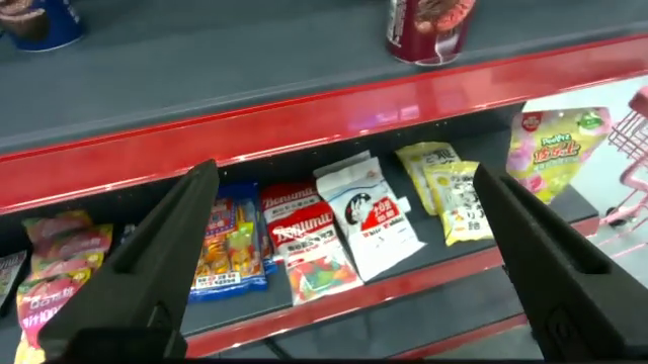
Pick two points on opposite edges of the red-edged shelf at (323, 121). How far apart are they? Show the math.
Real span ≈ 3.8 cm
Edges: (317, 95), (328, 142)
Apparent span = sqrt((328 - 317)^2 + (142 - 95)^2) = 48 px
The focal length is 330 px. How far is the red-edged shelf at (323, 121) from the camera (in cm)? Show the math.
Depth = focal length * real span / apparent span = 330 * 3.8 / 48 = 26.1 cm
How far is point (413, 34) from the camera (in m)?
0.261
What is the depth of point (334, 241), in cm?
60.8
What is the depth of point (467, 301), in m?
0.972
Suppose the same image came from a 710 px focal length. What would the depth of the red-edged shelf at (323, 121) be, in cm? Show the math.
Depth = focal length * real span / apparent span = 710 * 3.8 / 48 = 56.2 cm
